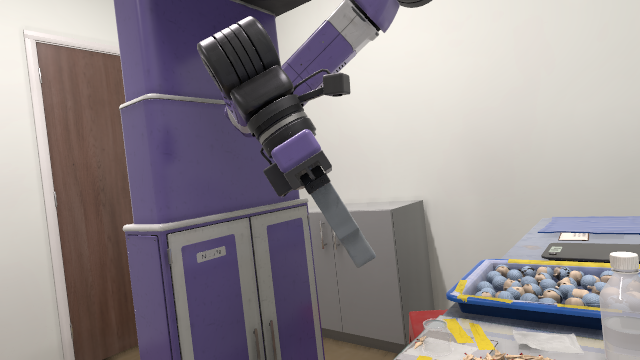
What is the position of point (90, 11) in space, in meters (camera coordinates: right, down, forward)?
(-1.513, -1.111, 2.557)

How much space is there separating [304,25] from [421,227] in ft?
5.424

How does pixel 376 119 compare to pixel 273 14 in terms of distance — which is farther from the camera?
pixel 376 119

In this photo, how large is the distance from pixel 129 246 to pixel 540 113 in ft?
6.312

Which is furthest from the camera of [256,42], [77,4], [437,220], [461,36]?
[77,4]

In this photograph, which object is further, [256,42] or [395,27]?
[395,27]

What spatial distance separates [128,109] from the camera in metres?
0.894

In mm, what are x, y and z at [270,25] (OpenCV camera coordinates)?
(-148, -463, 1162)

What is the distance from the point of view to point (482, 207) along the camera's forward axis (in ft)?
7.053

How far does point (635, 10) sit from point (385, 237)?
150.9 cm

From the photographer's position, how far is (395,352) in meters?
2.134

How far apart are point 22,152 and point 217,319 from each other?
200.6 cm

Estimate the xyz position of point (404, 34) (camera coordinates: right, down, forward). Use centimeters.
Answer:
(51.1, -88.1, 234.7)

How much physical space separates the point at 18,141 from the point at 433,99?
2389 mm

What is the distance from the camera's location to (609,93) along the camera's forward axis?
69.50 inches

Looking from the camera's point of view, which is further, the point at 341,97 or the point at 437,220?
the point at 341,97

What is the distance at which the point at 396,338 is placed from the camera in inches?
81.53

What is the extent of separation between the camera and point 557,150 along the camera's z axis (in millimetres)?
1908

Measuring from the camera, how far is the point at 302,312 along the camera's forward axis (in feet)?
3.767

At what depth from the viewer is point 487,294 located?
2.283 ft

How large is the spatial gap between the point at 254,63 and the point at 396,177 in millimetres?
2112

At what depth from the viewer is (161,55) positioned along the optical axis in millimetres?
876

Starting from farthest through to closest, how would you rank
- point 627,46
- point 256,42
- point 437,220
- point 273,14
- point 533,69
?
point 437,220
point 533,69
point 627,46
point 273,14
point 256,42
